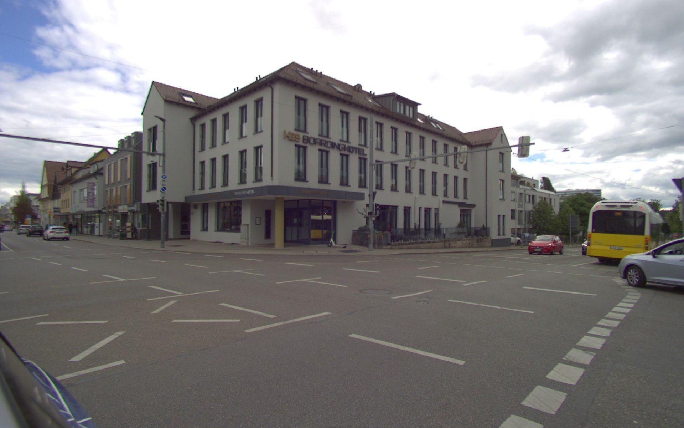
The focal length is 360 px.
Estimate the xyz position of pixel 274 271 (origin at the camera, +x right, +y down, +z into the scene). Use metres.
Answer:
(-2.16, 1.99, 12.32)

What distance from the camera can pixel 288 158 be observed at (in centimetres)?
2299

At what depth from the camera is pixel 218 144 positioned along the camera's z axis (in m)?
28.1

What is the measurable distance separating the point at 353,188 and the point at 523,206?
145 feet

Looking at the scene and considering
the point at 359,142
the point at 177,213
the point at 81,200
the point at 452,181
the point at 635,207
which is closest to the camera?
the point at 635,207

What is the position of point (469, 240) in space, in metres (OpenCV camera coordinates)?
(13.55, 2.76, 36.24)

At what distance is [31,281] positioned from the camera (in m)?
9.92

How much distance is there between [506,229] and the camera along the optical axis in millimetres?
42854

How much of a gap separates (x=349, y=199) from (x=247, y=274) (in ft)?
46.4

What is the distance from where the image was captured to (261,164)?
24.2m

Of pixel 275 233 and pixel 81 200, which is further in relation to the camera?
pixel 81 200

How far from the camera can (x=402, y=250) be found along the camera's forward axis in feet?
91.3

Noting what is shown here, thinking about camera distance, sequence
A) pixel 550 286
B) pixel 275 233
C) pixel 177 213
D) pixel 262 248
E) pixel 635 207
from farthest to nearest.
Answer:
pixel 177 213, pixel 262 248, pixel 275 233, pixel 635 207, pixel 550 286

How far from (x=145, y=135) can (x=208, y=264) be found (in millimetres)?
23129

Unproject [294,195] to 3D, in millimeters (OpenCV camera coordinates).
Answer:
(-2608, -993, 21767)

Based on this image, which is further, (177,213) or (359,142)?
(177,213)

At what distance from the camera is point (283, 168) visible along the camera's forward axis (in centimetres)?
2271

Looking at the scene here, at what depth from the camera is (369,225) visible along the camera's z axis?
86.7 feet

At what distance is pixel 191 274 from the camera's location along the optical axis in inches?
468

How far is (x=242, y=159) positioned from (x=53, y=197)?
66555mm

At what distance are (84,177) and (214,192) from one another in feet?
128

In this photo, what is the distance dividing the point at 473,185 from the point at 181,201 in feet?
104
